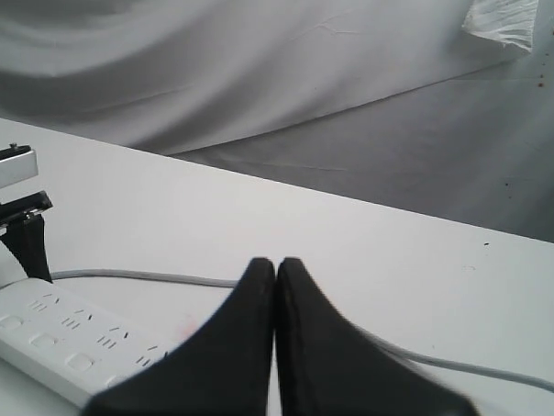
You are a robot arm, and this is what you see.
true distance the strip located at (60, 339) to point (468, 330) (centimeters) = 37
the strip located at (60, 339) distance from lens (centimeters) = 37
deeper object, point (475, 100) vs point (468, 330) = point (475, 100)
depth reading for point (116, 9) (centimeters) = 127
